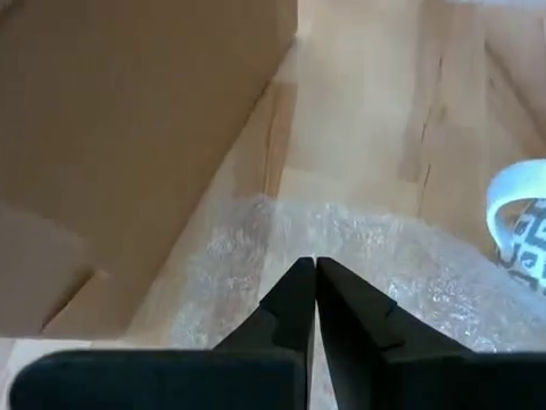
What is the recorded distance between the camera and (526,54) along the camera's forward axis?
29.0 centimetres

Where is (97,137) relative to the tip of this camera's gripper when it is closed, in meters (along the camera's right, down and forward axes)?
(-0.077, -0.045, 0.027)

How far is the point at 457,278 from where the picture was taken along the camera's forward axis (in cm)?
22.8

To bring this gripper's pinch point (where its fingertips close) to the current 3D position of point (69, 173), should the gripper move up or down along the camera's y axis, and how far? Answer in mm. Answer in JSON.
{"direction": "up", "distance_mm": 31}

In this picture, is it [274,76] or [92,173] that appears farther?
[274,76]

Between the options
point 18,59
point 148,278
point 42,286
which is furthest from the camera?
point 148,278

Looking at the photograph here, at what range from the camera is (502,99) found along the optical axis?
0.276m

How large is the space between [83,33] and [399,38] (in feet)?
0.871

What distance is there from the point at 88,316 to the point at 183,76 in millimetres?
125

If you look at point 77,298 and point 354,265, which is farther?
point 354,265

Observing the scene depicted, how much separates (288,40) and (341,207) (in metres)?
0.144

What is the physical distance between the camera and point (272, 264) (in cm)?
23.9

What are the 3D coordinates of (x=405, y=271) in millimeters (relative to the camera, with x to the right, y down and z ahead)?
(84, 42, 232)

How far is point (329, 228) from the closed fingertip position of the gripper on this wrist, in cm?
13.9

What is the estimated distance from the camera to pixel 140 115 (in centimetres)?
15.5

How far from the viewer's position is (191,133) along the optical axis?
0.671 feet

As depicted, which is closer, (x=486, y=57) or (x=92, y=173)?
(x=92, y=173)

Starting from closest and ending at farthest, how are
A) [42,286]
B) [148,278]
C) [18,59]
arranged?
[18,59], [42,286], [148,278]

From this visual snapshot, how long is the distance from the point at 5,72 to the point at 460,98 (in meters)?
0.284

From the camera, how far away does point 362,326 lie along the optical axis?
0.065m

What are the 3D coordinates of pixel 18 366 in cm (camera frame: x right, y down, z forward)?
(-15.5, 9.8, 22.5)

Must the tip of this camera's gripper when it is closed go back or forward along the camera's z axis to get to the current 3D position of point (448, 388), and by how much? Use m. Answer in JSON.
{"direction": "back", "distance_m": 0.070}

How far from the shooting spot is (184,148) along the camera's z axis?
204 mm

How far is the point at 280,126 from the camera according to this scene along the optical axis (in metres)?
0.278

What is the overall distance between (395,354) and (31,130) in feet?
0.373

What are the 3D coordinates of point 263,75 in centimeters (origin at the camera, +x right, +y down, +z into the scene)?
(-0.7, -9.5, 27.3)

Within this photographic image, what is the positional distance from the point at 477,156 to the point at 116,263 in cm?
24.5
